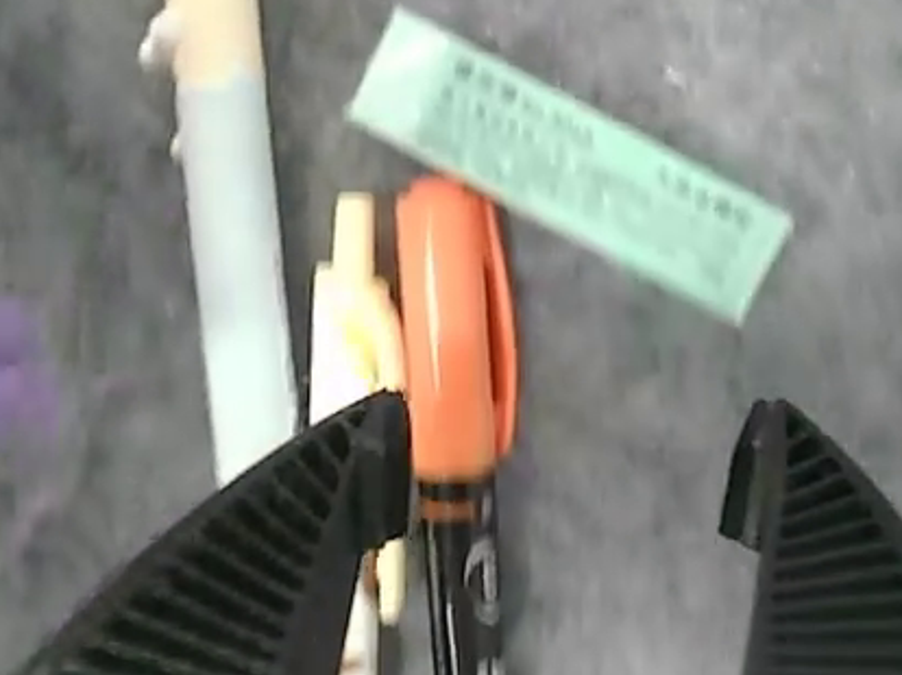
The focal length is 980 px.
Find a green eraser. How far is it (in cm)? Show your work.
Position in the image: (563, 164)
Edge pixels: (369, 63), (765, 270)
Size in the image = √((765 − 369)² + (270 − 63)²) = 447 px
Real size ≈ 6.0 cm
Depth = focal length × real size ÷ size in the image = 980 × 6.0 ÷ 447 = 13.2 cm
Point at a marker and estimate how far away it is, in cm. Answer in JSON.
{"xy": [456, 288], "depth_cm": 13.8}
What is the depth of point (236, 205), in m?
0.136
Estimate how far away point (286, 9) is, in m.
0.144
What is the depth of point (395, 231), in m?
0.146
